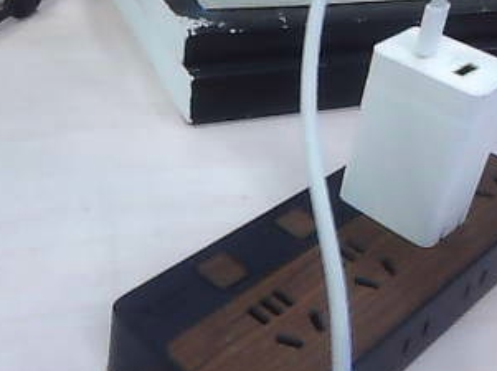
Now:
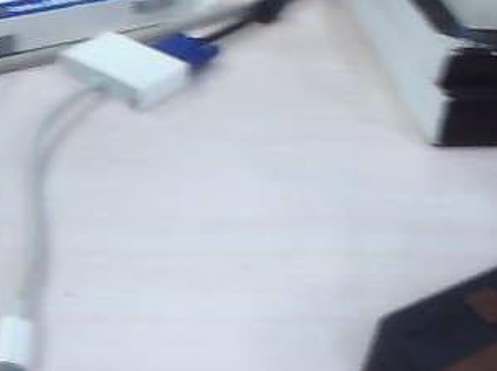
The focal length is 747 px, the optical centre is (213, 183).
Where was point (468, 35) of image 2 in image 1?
[205, 15]
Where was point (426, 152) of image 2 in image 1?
[182, 131]
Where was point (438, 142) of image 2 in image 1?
[192, 121]
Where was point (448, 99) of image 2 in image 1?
[193, 79]
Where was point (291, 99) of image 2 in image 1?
[47, 93]
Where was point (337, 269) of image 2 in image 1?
[91, 257]
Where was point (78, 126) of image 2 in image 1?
out of view
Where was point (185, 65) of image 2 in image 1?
out of view
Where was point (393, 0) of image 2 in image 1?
out of view
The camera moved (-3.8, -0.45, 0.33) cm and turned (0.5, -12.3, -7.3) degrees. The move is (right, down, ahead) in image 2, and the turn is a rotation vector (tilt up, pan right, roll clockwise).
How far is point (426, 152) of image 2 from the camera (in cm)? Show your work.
Match in image 1: (182, 131)
Lens distortion: small
Without the rotation = (182, 131) rotated by (-0.5, 12.3, 7.3) degrees = (350, 144)
Parallax in x = 350 − 426 = -76 px
Pixels from centre = 350 − 213 = 137 px
Depth = (focal length × move right − pixels from centre × move ahead) / parallax = (747 × (-3.8) − 137 × 0.33) / (-76) = (-2838.6 − 45.21) / (-76) = -2883.81 / (-76) = 37.9 cm
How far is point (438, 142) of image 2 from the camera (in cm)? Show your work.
Match in image 1: (192, 121)
Lens distortion: small
Without the rotation = (192, 121) rotated by (-0.5, 12.3, 7.3) degrees = (361, 135)
Parallax in x = 361 − 438 = -77 px
Pixels from centre = 361 − 213 = 148 px
Depth = (focal length × move right − pixels from centre × move ahead) / parallax = (747 × (-3.8) − 148 × 0.33) / (-77) = (-2838.6 − 48.84) / (-77) = -2887.44 / (-77) = 37.5 cm
